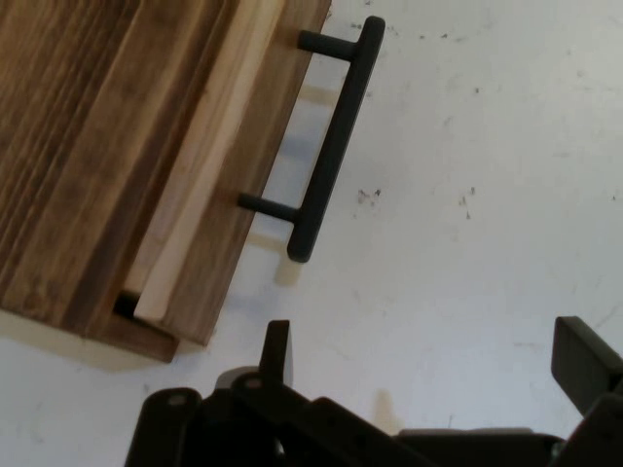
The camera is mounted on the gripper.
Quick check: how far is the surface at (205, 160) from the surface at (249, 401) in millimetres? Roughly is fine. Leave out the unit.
236
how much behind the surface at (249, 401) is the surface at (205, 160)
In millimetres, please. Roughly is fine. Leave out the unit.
218
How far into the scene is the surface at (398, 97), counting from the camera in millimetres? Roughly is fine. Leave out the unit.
475
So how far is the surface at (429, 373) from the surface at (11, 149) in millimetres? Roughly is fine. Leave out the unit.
296
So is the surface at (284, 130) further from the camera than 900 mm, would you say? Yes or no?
No.
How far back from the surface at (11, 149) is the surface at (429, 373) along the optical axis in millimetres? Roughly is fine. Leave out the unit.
79
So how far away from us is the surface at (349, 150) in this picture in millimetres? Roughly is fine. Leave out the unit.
464
